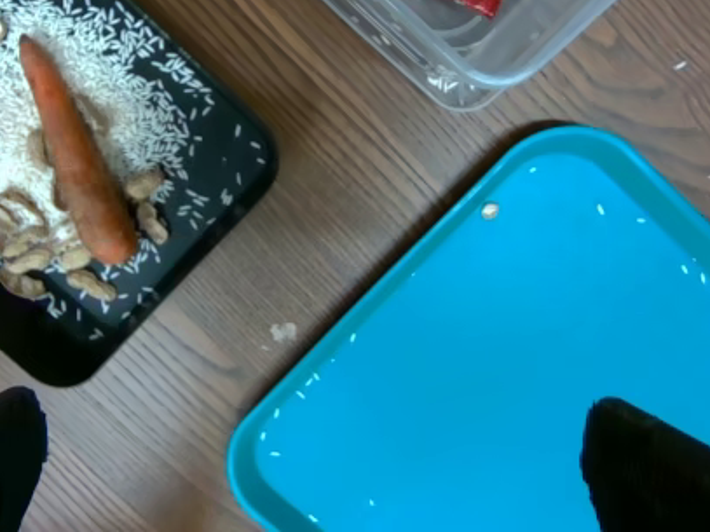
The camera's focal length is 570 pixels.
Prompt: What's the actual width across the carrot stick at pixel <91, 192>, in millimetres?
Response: 23 millimetres

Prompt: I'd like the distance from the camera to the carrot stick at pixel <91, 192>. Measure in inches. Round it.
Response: 12 inches

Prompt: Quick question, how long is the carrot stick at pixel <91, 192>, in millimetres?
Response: 132 millimetres

